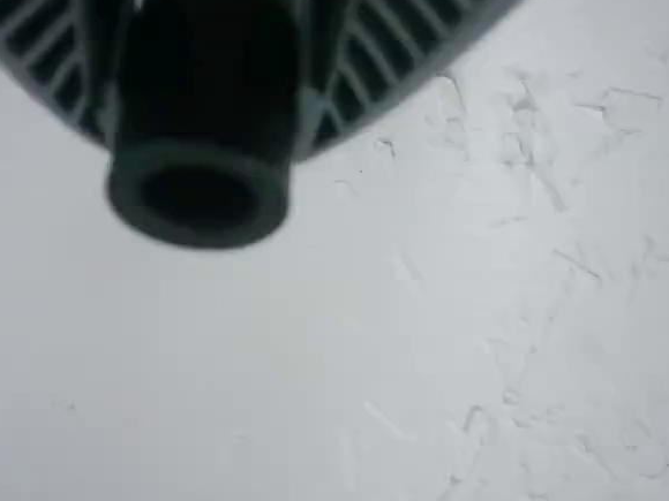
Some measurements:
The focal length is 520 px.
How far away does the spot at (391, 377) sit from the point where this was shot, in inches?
10.1
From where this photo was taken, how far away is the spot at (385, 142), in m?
0.245
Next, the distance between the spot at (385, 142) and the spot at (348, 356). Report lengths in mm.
104
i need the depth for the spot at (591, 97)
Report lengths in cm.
24.5
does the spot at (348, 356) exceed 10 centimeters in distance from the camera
Yes
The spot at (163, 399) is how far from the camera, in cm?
25.5
